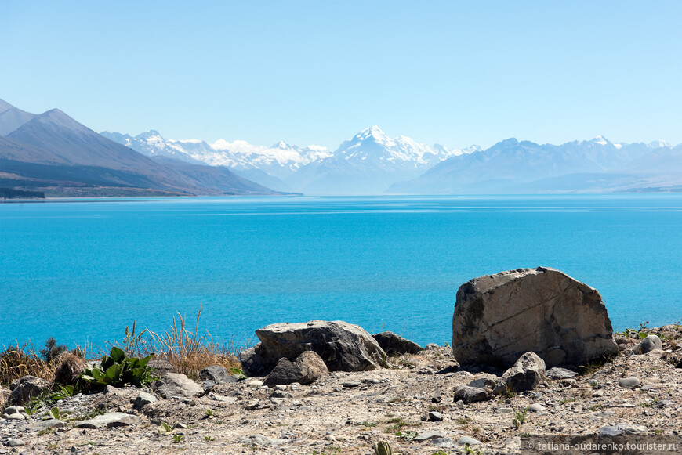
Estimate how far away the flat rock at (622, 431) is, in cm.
474.2
